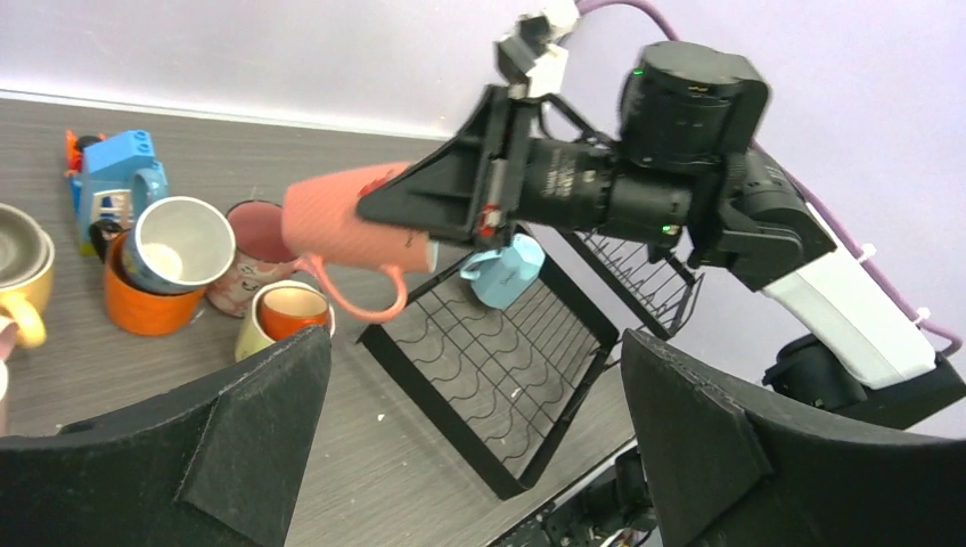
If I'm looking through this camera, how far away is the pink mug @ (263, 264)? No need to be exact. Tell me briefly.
About 51 centimeters.
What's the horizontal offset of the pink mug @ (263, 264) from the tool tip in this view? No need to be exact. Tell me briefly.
Something like 22 centimeters to the left.
